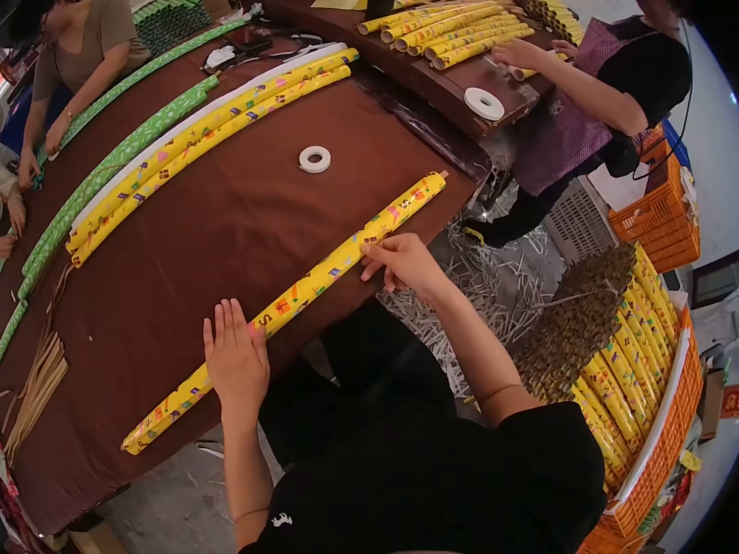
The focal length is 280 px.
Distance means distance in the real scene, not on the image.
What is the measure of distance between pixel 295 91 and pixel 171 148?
26.1 centimetres

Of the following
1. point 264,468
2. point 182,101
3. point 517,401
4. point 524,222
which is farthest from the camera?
point 524,222

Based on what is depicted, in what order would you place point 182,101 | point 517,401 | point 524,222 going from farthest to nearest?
point 524,222 → point 182,101 → point 517,401

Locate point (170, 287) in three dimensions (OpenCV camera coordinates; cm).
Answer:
(-30.2, 1.6, 35.5)

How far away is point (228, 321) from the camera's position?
1.142 ft

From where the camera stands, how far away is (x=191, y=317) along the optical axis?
346mm

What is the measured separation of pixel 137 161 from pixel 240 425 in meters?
0.47

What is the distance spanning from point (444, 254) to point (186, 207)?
1.05 meters

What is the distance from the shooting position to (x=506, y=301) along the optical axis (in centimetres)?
125.9

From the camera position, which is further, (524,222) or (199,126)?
(524,222)

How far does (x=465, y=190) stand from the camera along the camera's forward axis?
0.48m

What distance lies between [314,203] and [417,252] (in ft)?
0.60

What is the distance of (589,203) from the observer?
42.10 inches

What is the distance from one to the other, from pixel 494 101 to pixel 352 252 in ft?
1.33

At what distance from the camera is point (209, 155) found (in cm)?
42.5

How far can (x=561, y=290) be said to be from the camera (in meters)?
0.83

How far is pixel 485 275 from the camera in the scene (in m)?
1.26

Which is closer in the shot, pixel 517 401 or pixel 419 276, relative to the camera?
pixel 517 401

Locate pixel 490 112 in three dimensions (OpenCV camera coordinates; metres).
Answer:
(0.233, -0.302, 0.427)

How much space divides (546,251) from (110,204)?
1.77 metres

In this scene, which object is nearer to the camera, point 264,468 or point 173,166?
point 264,468

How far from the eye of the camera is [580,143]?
21.22 inches

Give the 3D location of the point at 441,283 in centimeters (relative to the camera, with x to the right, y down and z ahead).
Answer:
(9.3, 0.8, 35.8)
